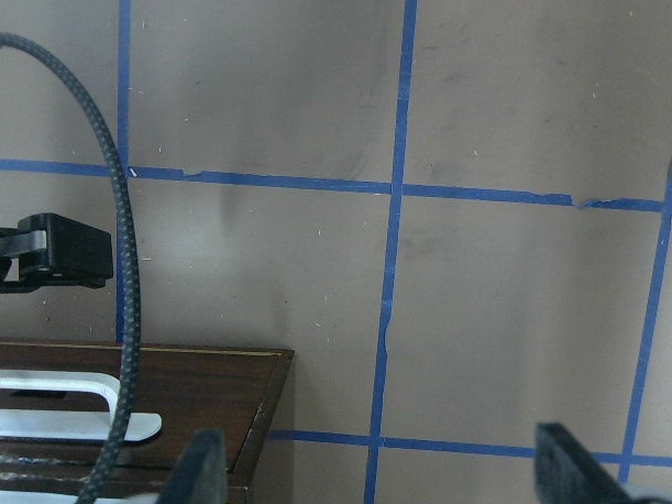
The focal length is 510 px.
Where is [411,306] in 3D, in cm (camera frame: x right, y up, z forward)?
(6.9, -4.9, 46.4)

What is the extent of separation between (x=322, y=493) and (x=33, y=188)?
391mm

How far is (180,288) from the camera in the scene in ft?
1.536

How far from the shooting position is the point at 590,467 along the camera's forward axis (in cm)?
11.8

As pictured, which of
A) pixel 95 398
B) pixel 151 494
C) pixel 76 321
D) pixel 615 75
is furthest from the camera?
pixel 76 321

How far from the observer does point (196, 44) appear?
434 millimetres

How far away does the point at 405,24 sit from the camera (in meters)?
0.427

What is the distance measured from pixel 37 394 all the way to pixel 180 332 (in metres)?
0.134

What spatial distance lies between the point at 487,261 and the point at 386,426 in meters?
0.181

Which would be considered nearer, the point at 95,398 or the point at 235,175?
the point at 95,398

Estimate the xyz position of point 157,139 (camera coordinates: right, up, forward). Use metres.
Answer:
(-0.156, 0.099, 0.448)

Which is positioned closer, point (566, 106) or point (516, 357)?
point (566, 106)

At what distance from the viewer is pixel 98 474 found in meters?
0.264

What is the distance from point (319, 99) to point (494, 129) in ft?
0.499

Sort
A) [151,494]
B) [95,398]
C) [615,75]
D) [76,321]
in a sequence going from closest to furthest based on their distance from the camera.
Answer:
[151,494] → [95,398] → [615,75] → [76,321]

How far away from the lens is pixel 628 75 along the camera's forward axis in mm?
428

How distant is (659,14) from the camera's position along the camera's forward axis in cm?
41.9

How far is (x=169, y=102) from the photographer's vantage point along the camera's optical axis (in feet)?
1.452

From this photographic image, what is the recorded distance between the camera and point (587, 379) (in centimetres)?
46.9

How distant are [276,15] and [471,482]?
46.0 centimetres

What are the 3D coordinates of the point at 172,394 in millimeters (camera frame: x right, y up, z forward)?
(-121, -105, 376)

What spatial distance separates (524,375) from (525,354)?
0.80 inches

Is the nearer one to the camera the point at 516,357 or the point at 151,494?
the point at 151,494
